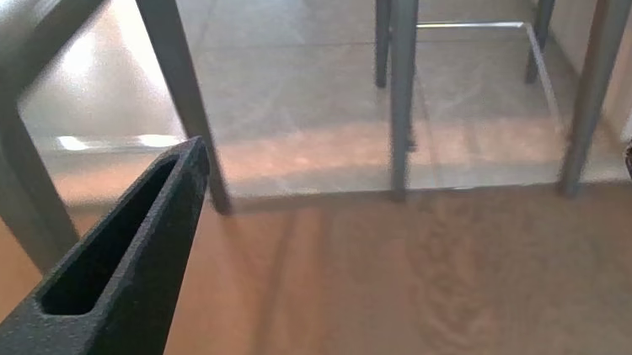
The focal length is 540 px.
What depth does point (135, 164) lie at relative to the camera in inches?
48.11

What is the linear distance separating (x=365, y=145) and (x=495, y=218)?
0.330 metres

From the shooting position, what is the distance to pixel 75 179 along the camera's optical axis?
1.183 m

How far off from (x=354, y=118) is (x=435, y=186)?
0.924 ft

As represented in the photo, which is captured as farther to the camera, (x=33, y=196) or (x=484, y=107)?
(x=484, y=107)

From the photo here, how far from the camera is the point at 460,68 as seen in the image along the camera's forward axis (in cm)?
139.0

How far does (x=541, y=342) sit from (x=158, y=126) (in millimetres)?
933

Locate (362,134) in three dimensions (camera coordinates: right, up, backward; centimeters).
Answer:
(10.8, 9.8, -122.1)

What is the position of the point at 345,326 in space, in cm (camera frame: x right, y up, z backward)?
(5.0, -23.9, -87.6)

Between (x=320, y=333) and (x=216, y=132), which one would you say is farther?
(x=216, y=132)

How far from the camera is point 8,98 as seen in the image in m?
0.448

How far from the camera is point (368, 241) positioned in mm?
999

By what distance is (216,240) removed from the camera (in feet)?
3.387

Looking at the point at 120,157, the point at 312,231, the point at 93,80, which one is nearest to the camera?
the point at 312,231

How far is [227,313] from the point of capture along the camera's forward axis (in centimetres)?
91.8

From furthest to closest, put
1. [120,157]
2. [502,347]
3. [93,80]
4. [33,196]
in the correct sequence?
1. [93,80]
2. [120,157]
3. [502,347]
4. [33,196]

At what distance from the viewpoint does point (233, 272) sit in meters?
0.977

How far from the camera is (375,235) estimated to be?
100.7cm

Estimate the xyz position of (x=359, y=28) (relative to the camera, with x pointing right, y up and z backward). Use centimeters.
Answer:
(12.9, 43.4, -156.9)

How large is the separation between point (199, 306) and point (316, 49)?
0.830m

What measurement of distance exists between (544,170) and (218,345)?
28.29 inches

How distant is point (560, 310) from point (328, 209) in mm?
458

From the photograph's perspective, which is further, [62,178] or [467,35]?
[467,35]
